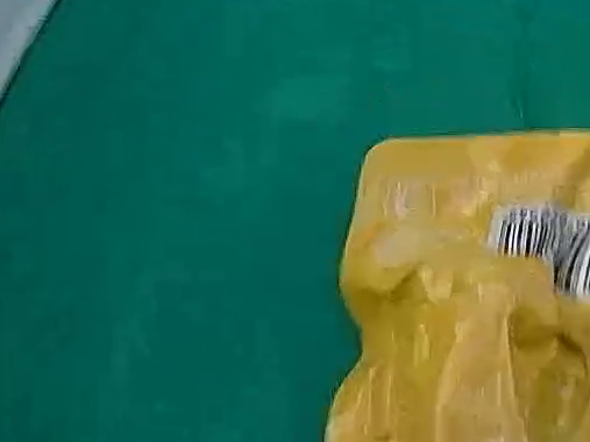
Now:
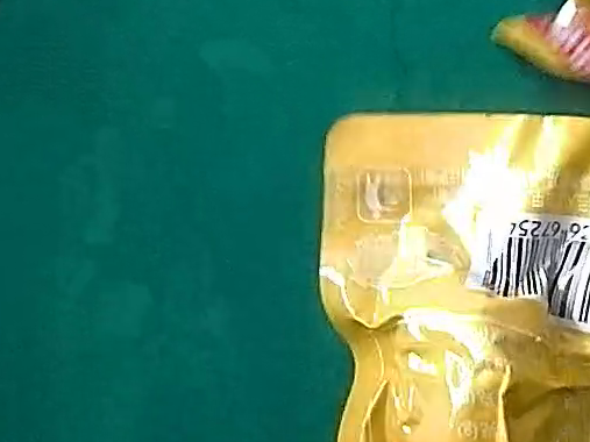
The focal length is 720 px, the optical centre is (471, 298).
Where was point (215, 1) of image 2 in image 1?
[287, 30]
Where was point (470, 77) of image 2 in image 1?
out of view
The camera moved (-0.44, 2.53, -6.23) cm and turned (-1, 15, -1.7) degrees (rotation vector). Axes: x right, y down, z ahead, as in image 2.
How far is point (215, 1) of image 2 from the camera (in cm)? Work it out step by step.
In image 1: (287, 30)
Lens distortion: too large to triangulate
Estimated depth ≈ 22.6 cm
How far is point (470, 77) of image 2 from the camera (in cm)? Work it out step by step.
In image 1: out of view, so can't triangulate
Estimated depth ≈ 23.0 cm
